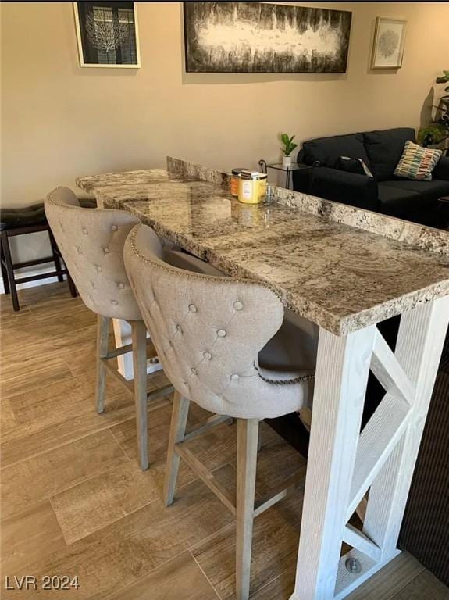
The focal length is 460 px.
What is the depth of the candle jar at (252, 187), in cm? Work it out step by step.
Edges: (252, 171), (252, 204)
Real size ≈ 12.4 cm
Size in the image = 204 - 171 = 33 px
Depth = focal length · real size / size in the image = 460 · 12.4 / 33 = 172.8 cm
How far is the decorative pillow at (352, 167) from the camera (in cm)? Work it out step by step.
Edges: (336, 165), (372, 174)
Real size ≈ 32.8 cm
Size in the image = √((372 - 336)² + (174 - 165)²) = 37 px
Depth = focal length · real size / size in the image = 460 · 32.8 / 37 = 407.8 cm
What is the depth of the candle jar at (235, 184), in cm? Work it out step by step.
Edges: (240, 168), (232, 196)
Real size ≈ 11.6 cm
Size in the image = √((240 - 232)² + (196 - 168)²) = 29 px
Depth = focal length · real size / size in the image = 460 · 11.6 / 29 = 184.0 cm
